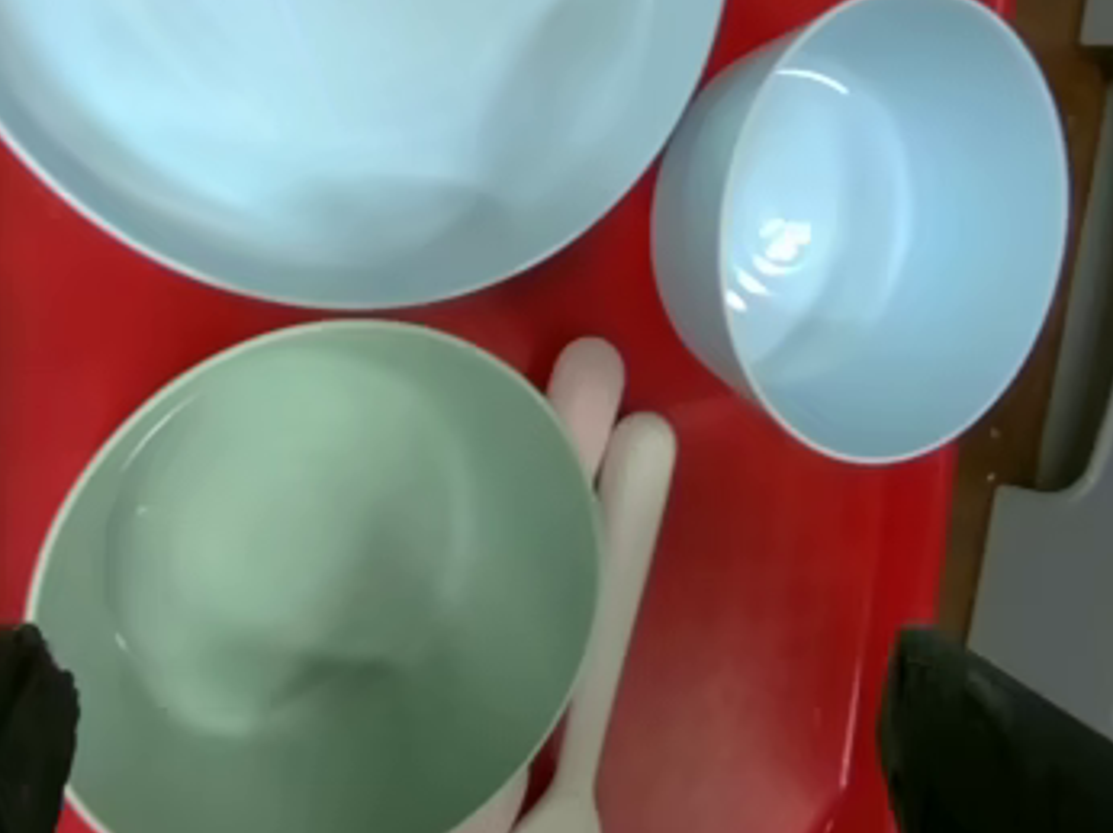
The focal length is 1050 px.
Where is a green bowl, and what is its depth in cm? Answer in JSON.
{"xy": [320, 570], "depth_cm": 25.5}
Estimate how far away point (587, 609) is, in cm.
24.0
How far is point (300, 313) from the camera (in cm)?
24.6
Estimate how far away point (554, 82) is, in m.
0.263
